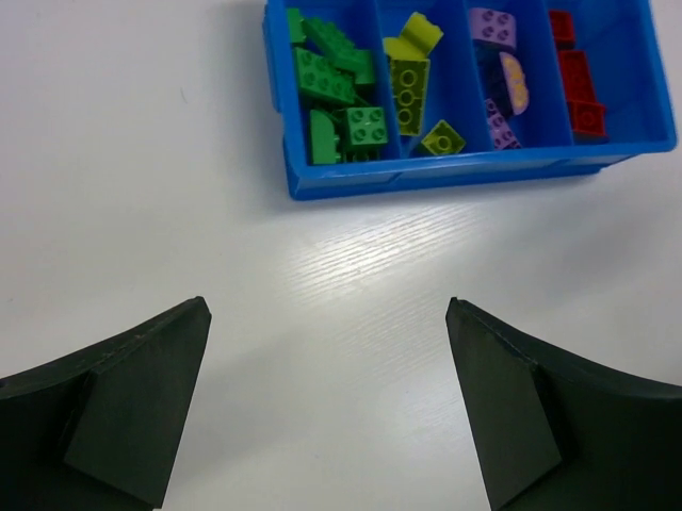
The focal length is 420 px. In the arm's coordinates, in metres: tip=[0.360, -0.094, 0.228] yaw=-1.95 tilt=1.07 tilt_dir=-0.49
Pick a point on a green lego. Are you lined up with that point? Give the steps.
Green lego: pixel (321, 82)
Going straight down, the gripper lands at: (287, 323)
Offset right in the picture ≈ 0.019 m
Offset up in the picture ≈ 0.183 m
Picture right, in the arm's axes = (cos(yaw), sin(yaw)) = (cos(-1.95), sin(-1.95)) = (-0.370, -0.929)
Picture up, in the arm's axes = (-sin(yaw), cos(yaw)) = (0.929, -0.370)
Move = offset right · picture right + offset up · picture up = 0.019 · (-0.370, -0.929) + 0.183 · (0.929, -0.370) = (0.163, -0.085) m
Target = tip + move = (0.360, -0.094) + (0.163, -0.085) = (0.523, -0.179) m
Length of the move = √(0.163² + (-0.085)²) = 0.184 m
Lined up (within 0.02 m)? 0.184 ≥ 0.02, so no
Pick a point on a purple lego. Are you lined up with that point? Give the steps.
Purple lego: pixel (493, 27)
Going straight down, the gripper lands at: (287, 323)
Offset right in the picture ≈ 0.183 m
Offset up in the picture ≈ 0.270 m
Picture right, in the arm's axes = (cos(yaw), sin(yaw)) = (cos(-1.95), sin(-1.95)) = (-0.370, -0.929)
Picture up, in the arm's axes = (-sin(yaw), cos(yaw)) = (0.929, -0.370)
Move = offset right · picture right + offset up · picture up = 0.183 · (-0.370, -0.929) + 0.270 · (0.929, -0.370) = (0.183, -0.270) m
Target = tip + move = (0.360, -0.094) + (0.183, -0.270) = (0.543, -0.364) m
Length of the move = √(0.183² + (-0.270)²) = 0.326 m
Lined up (within 0.02 m)? 0.326 ≥ 0.02, so no
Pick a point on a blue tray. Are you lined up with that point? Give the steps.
Blue tray: pixel (614, 29)
Going straight down, the gripper lands at: (287, 323)
Offset right in the picture ≈ 0.309 m
Offset up in the picture ≈ 0.280 m
Picture right, in the arm's axes = (cos(yaw), sin(yaw)) = (cos(-1.95), sin(-1.95)) = (-0.370, -0.929)
Picture up, in the arm's axes = (-sin(yaw), cos(yaw)) = (0.929, -0.370)
Move = offset right · picture right + offset up · picture up = 0.309 · (-0.370, -0.929) + 0.280 · (0.929, -0.370) = (0.146, -0.391) m
Target = tip + move = (0.360, -0.094) + (0.146, -0.391) = (0.506, -0.485) m
Length of the move = √(0.146² + (-0.391)²) = 0.417 m
Lined up (within 0.02 m)? 0.417 ≥ 0.02, so no
